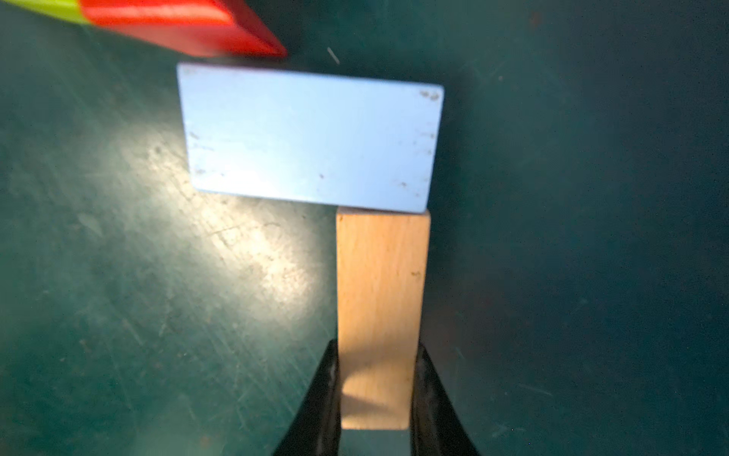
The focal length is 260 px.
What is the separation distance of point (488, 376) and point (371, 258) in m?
0.074

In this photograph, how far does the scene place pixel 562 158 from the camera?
0.076m

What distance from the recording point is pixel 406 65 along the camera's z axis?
0.071 meters

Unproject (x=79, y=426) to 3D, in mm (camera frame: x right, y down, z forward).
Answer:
(-130, 87, 117)

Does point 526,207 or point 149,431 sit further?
point 149,431

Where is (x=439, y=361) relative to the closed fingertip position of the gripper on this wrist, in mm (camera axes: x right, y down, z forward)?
(25, 0, 5)

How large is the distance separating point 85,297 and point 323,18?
12.4 centimetres

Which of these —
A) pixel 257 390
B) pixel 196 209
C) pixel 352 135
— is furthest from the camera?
pixel 257 390

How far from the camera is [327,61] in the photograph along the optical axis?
7.1 cm

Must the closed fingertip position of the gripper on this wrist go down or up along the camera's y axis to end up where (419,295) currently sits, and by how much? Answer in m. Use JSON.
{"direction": "up", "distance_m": 0.032}

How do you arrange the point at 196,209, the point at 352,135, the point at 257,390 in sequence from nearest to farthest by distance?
1. the point at 352,135
2. the point at 196,209
3. the point at 257,390

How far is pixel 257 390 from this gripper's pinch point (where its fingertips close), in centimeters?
5.2

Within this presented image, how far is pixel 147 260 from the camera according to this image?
0.296 ft

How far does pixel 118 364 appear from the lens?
10.5cm

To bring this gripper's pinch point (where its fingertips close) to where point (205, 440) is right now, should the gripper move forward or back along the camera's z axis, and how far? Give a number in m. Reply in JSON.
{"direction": "forward", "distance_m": 0.023}

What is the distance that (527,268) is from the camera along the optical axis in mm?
87

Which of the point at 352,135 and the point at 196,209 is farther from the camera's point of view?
the point at 196,209

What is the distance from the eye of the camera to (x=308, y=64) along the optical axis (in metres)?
0.071

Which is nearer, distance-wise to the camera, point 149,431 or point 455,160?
point 455,160

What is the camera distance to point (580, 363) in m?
0.098

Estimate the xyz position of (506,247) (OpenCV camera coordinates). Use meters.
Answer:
(0.048, 0.008, 0.085)

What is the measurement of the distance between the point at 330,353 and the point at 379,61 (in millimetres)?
86

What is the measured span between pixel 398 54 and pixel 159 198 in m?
0.085

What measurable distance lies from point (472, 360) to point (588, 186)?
6.9cm

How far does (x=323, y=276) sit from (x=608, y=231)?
0.095m

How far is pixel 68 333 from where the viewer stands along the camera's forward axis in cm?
10.1

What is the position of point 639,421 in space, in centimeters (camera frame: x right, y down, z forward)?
(11.4, 7.6, 10.5)
